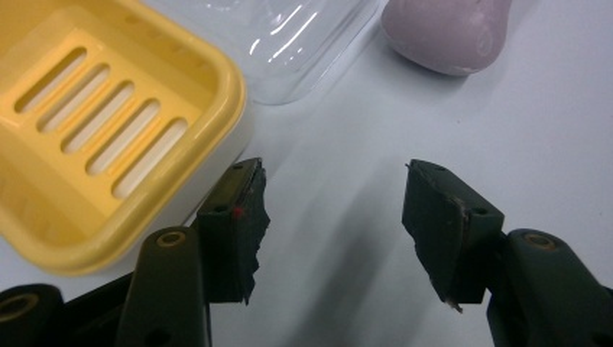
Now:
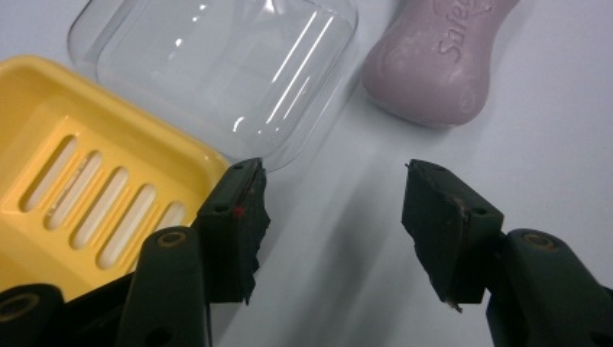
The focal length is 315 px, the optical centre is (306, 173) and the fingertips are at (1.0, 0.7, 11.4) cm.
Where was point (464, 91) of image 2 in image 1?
[482, 32]
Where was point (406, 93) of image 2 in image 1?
[426, 28]
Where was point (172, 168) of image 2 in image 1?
[182, 84]
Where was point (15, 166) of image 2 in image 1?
[17, 68]
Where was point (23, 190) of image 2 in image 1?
[22, 92]
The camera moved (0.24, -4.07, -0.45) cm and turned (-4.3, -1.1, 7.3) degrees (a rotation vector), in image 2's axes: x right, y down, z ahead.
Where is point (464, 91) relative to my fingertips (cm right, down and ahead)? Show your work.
In image 1: (482, 32)
Lens distortion: small
With the camera's turn undone = (482, 32) rotated by (4.3, 1.1, -7.3) degrees = (475, -22)
Shift in y = -22 - 91 = -113 px
Pixels from centre = -22 - 173 = -195 px
Depth = (focal length * move down - pixels from centre * move ahead) / shift = (315 * (-4.07) - (-195) * (-0.45)) / (-113) = (-1282.05 - 87.75) / (-113) = -1369.8 / (-113) = 12.1 cm
Right of the camera = (x - centre x) * depth / focal length = (464 - 306) * 12.1 / 315 = 6.1 cm
Down from the camera = (y - centre y) * depth / focal length = (91 - 173) * 12.1 / 315 = -3.1 cm
From the fingertips = (right, down, depth) - fingertips = (6.1, -3.1, 12.1) - (1.0, 0.7, 11.4) = (5.1, -3.8, 0.7) cm
Would the fingertips close on that exact spot? no
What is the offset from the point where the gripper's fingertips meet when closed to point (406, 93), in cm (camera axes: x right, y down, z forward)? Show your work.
In image 1: (426, 28)
Lens distortion: small
With the camera's turn undone = (426, 28) rotated by (4.3, 1.1, -7.3) degrees = (416, -18)
Shift in y = -18 - 93 = -111 px
Pixels from centre = -18 - 173 = -191 px
Depth = (focal length * move down - pixels from centre * move ahead) / shift = (315 * (-4.07) - (-191) * (-0.45)) / (-111) = (-1282.05 - 85.95) / (-111) = -1368 / (-111) = 12.3 cm
Right of the camera = (x - centre x) * depth / focal length = (406 - 306) * 12.3 / 315 = 3.9 cm
Down from the camera = (y - centre y) * depth / focal length = (93 - 173) * 12.3 / 315 = -3.1 cm
From the fingertips = (right, down, depth) - fingertips = (3.9, -3.1, 12.3) - (1.0, 0.7, 11.4) = (2.9, -3.8, 0.9) cm
Would the fingertips close on that exact spot? no
